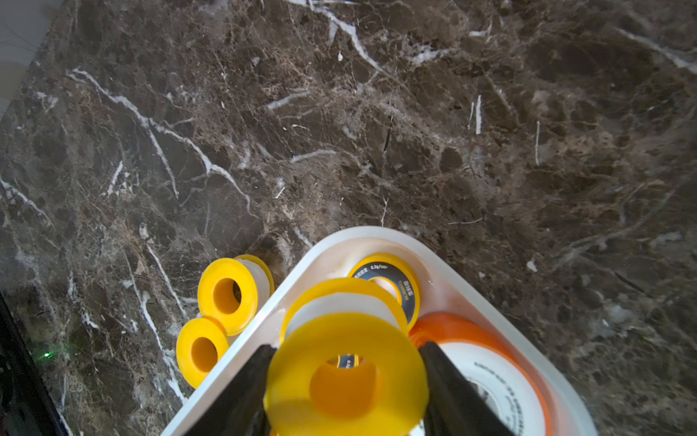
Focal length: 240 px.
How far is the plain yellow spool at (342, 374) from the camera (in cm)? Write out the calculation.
True span ≈ 5.2 cm
Edges: (268, 374), (426, 374)
Apparent span = 426 - 268 = 158 px
Depth = focal length * true span / apparent span = 240 * 5.2 / 158 = 7.9 cm
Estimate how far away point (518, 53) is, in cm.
17.0
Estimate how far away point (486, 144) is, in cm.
17.4
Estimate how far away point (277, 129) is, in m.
0.22
